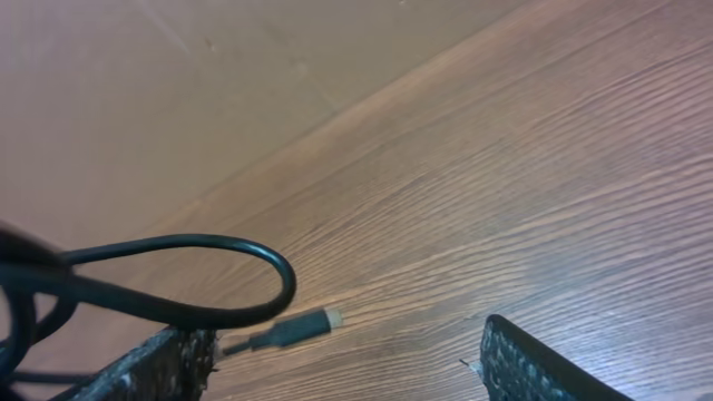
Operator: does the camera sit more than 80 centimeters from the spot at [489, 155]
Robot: No
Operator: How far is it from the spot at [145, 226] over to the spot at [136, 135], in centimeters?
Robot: ~27.3 centimeters
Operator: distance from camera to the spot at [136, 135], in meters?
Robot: ~0.698 meters
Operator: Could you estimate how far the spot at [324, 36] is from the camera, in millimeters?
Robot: ~587 millimeters
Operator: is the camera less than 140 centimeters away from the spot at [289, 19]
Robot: Yes
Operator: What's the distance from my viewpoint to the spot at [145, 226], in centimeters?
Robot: ~87.3 centimeters
